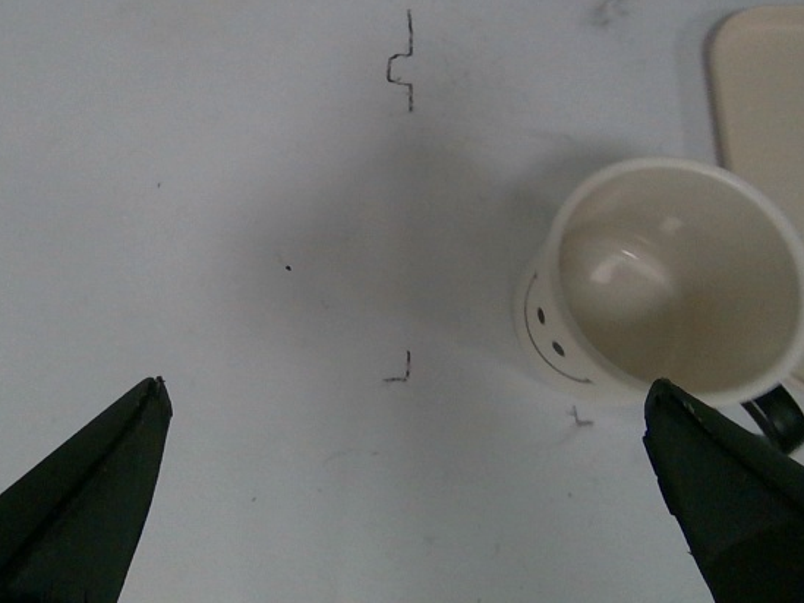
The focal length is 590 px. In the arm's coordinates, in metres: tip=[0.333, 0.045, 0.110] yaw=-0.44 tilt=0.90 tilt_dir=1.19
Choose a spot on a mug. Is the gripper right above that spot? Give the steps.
Mug: pixel (668, 272)
Where the gripper would land: (384, 452)
Error right in the picture ≈ 0.145 m
Error up in the picture ≈ 0.087 m
Picture right, in the arm's axes = (cos(yaw), sin(yaw)) = (cos(-0.44), sin(-0.44)) = (0.905, -0.426)
Picture up, in the arm's axes = (-sin(yaw), cos(yaw)) = (0.426, 0.905)
Move = error right × picture right + error up × picture up = 0.145 × (0.905, -0.426) + 0.087 × (0.426, 0.905) = (0.168, 0.017) m
Target = tip + move = (0.333, 0.045) + (0.168, 0.017) = (0.501, 0.062) m
Distance to move = √(0.168² + 0.017²) = 0.169 m
Lined up (within 0.02 m)? 0.169 ≥ 0.02, so no
